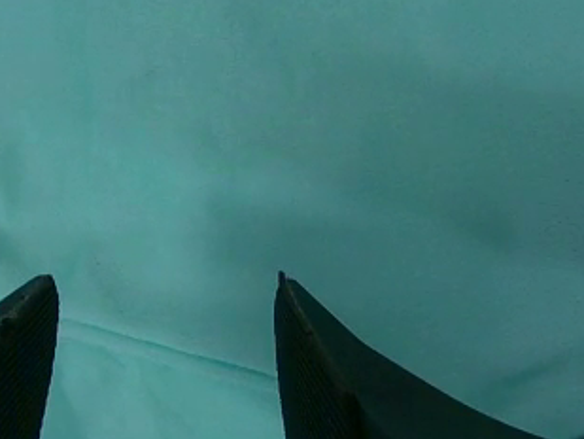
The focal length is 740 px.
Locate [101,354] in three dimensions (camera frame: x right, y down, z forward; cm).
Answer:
(-5.5, 3.9, 20.9)

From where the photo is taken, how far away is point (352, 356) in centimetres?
10.4

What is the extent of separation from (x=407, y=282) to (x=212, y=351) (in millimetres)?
55

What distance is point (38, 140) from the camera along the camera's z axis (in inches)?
7.64

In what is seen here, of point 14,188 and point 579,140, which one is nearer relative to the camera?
point 579,140

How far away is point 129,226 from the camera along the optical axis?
195 millimetres

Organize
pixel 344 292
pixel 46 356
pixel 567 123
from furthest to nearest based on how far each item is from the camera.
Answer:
pixel 344 292 → pixel 567 123 → pixel 46 356

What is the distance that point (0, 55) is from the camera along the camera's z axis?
190 millimetres

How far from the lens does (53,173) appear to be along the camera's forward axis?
19.6cm

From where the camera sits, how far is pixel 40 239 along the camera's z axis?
0.660 feet

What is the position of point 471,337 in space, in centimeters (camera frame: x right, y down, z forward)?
(4.2, 2.8, 18.3)

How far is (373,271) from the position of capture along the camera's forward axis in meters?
0.18

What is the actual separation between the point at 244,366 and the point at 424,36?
95mm

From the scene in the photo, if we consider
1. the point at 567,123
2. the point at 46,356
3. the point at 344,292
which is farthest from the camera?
the point at 344,292

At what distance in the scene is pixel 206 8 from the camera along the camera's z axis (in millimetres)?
176

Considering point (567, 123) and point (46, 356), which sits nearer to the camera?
point (46, 356)

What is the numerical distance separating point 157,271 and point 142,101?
0.149ft

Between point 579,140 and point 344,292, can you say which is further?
point 344,292

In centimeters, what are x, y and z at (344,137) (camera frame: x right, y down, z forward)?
(1.2, -1.9, 17.7)

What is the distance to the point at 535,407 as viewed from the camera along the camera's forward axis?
0.18 m

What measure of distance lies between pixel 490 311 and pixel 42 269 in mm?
118

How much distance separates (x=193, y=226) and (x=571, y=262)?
0.292 ft

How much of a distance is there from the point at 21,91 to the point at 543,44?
128 mm
